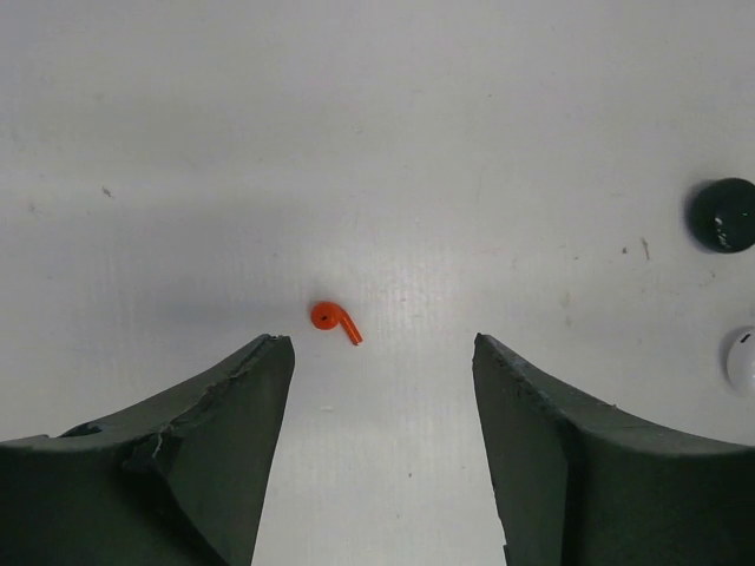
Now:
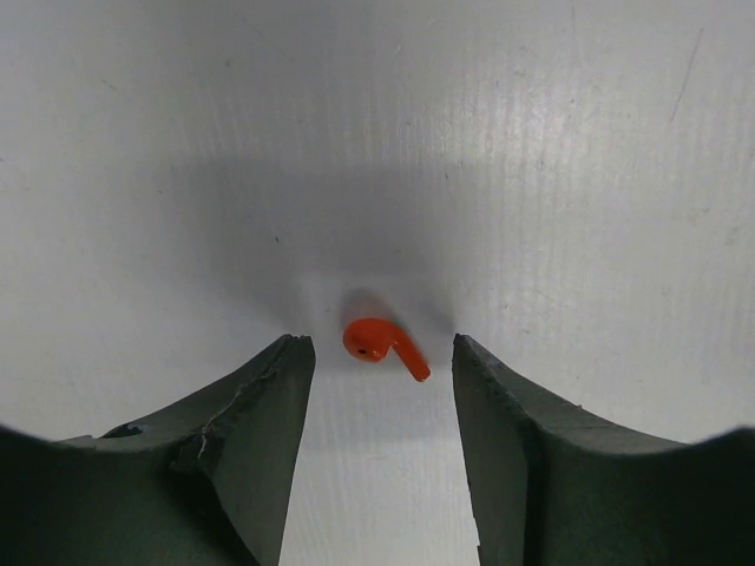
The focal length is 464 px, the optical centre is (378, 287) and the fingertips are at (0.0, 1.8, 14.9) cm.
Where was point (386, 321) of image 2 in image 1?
[337, 304]
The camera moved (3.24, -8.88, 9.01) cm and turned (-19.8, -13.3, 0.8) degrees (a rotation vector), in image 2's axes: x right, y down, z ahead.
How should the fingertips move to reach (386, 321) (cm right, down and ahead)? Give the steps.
In image 1: (337, 304)
Lens distortion: small
Without the rotation = (337, 304) rotated by (19.8, 13.3, -0.8) degrees = (446, 138)
Parallax in y = 138 - 321 = -183 px
Pixels from centre = 138 - 287 = -149 px
Depth = (focal length · move down - pixels from centre · move ahead) / parallax = (464 · (-8.88) - (-149) · 9.01) / (-183) = (-4120.32 - (-1342.49)) / (-183) = -2777.83 / (-183) = 15.2 cm
Right of the camera = (x - centre x) · depth / focal length = (386 - 378) · 15.2 / 464 = 0.3 cm
Down from the camera = (y - centre y) · depth / focal length = (321 - 287) · 15.2 / 464 = 1.1 cm
From the fingertips = (right, down, depth) - fingertips = (0.3, 1.1, 15.2) - (0.0, 1.8, 14.9) = (0.3, -0.7, 0.3) cm
Would the fingertips close on that exact spot? maybe
